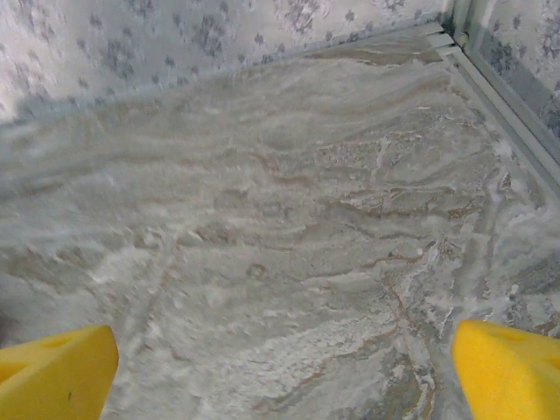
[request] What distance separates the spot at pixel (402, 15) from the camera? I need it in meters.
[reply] About 0.423 meters.
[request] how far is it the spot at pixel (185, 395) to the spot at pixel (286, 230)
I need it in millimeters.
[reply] About 138 millimeters.
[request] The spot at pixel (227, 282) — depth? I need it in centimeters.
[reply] About 26.4 centimeters.
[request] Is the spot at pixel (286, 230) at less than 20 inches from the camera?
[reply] Yes.
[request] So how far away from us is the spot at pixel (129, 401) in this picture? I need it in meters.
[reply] About 0.228 meters.
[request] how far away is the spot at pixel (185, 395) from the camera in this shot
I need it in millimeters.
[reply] About 224 millimeters.
